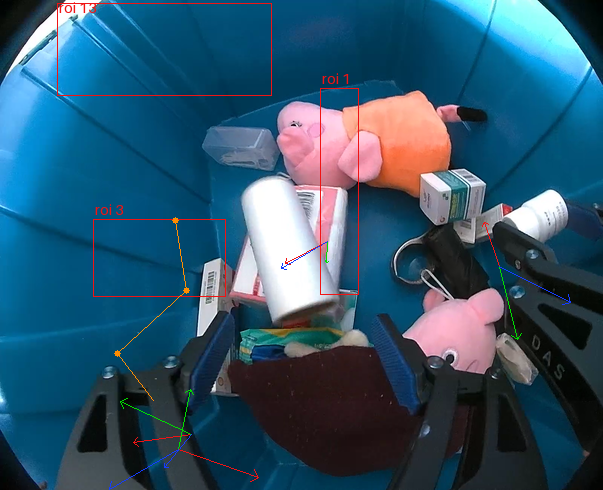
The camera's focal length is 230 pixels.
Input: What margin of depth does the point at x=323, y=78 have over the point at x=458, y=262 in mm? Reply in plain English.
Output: In this image, the point at x=323, y=78 is behind the point at x=458, y=262 by roughly 90 mm.
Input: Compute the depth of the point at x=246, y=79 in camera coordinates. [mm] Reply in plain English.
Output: Along the camera's viewing axis, the point at x=246, y=79 is 235 mm out.
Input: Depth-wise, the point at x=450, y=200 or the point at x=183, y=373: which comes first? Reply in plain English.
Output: For the point at x=450, y=200 versus the point at x=183, y=373, closer to the camera is the point at x=183, y=373.
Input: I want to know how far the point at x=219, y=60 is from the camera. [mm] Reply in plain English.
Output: The point at x=219, y=60 lies at roughly 197 mm from the camera.
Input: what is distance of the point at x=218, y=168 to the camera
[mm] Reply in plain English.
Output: The point at x=218, y=168 is at a depth of 280 mm.
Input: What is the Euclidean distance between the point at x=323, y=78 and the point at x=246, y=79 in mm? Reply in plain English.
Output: The segment joining the point at x=323, y=78 and the point at x=246, y=79 has a length of 107 mm.
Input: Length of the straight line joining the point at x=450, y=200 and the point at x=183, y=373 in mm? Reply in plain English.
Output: Taking depth into account, the point at x=450, y=200 and the point at x=183, y=373 are 206 mm apart.
